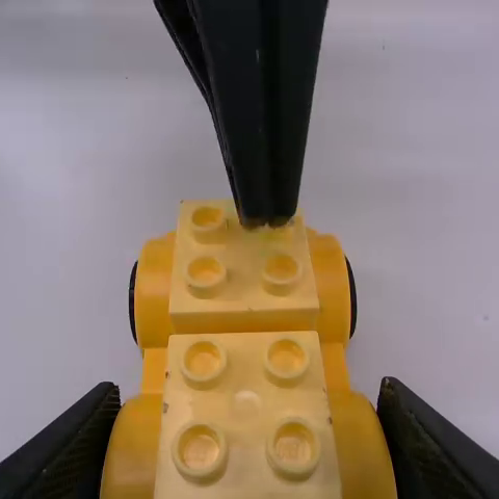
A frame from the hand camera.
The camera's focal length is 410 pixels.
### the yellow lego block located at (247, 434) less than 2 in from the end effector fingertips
yes

